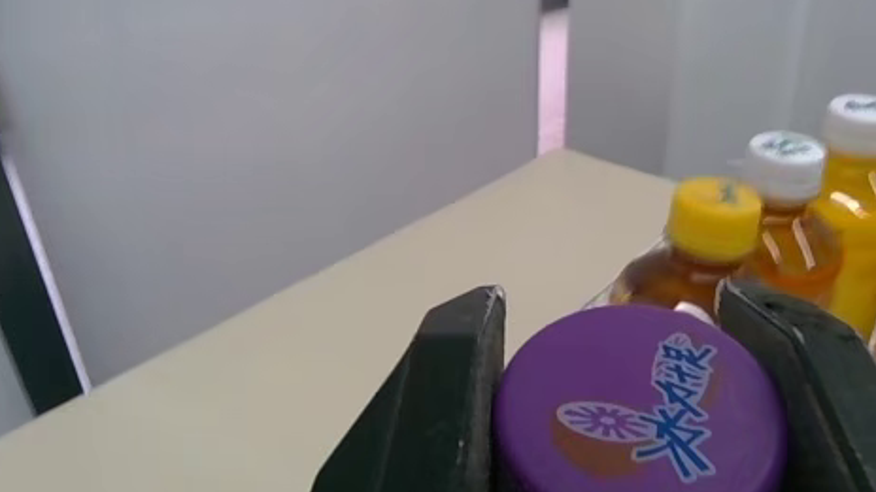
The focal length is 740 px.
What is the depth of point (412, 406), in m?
0.07
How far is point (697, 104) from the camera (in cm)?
100.9
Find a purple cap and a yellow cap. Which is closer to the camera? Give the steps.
Purple cap: at (640, 423), depth ≈ 7.5 cm
Yellow cap: at (716, 210), depth ≈ 25.2 cm
Comparison: 7.5 < 25.2
Closer to the camera: purple cap
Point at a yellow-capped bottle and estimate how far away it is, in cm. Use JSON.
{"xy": [861, 200], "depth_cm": 33.3}
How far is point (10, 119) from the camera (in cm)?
61.8
